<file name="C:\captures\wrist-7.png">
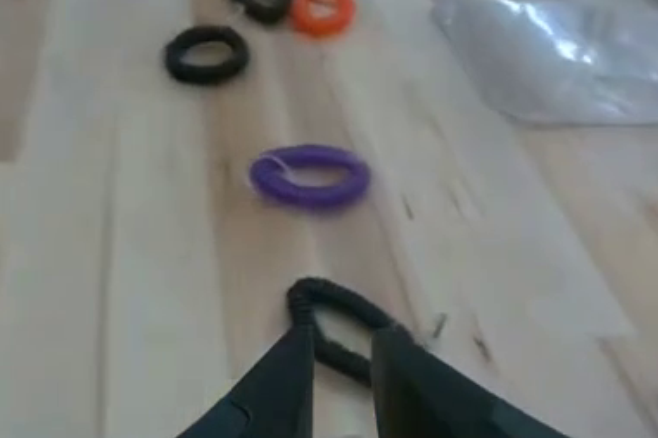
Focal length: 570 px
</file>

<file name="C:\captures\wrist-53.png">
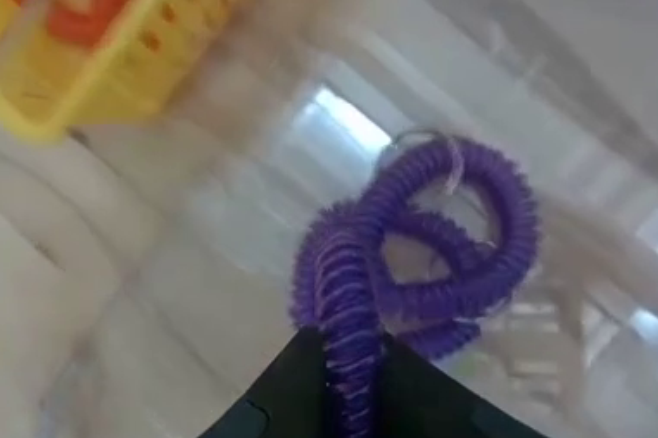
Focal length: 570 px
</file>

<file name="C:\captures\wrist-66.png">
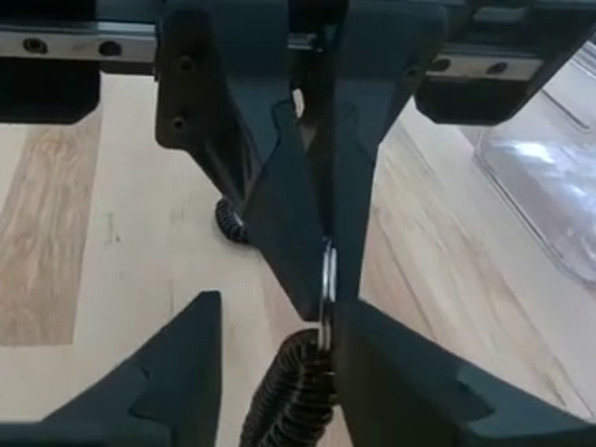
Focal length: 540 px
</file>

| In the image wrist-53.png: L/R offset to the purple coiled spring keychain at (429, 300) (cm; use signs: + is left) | -2.5 |
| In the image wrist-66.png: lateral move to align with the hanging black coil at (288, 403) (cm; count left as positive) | -0.3 |
